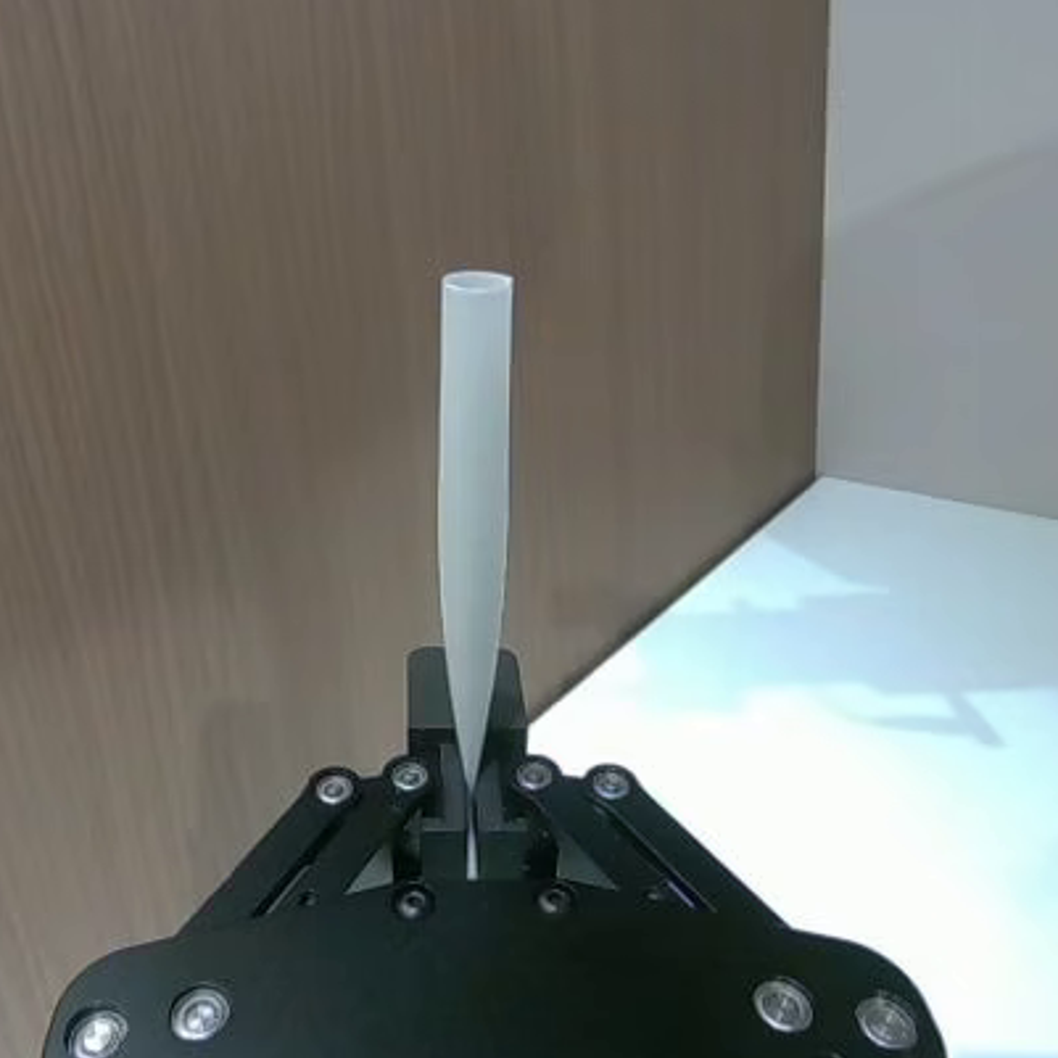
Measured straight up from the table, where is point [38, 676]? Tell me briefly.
Measured up from the table, point [38, 676] is at 156 millimeters.
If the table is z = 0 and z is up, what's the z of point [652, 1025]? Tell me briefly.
Measured up from the table, point [652, 1025] is at 259 millimeters.
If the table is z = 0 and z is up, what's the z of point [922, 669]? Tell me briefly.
Measured up from the table, point [922, 669] is at 0 millimeters.
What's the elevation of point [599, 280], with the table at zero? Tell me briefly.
Measured up from the table, point [599, 280] is at 220 millimeters.
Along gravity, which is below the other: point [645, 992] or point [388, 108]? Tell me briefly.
Of point [645, 992] and point [388, 108], point [645, 992] is lower.
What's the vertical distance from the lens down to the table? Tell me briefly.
The lens's height over the table is 336 millimeters.
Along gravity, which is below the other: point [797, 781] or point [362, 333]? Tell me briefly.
Of point [797, 781] and point [362, 333], point [797, 781] is lower.
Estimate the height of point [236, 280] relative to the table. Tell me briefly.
Relative to the table, the height of point [236, 280] is 265 millimeters.
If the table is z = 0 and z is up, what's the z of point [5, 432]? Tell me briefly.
Measured up from the table, point [5, 432] is at 238 millimeters.
